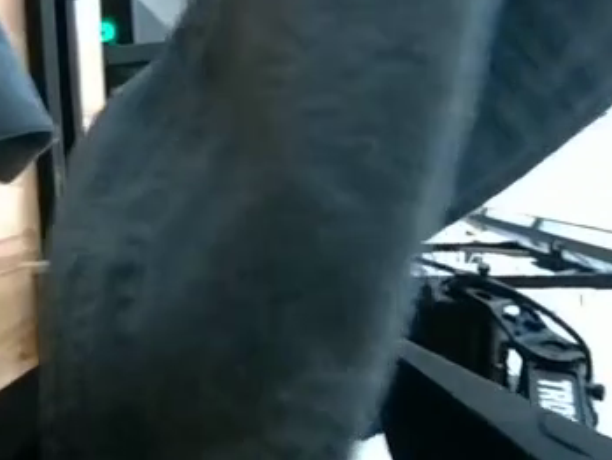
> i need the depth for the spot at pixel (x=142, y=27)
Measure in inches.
75.7 inches
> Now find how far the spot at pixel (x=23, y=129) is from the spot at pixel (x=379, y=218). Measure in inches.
8.3 inches
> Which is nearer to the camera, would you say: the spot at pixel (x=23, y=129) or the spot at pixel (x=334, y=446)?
the spot at pixel (x=334, y=446)
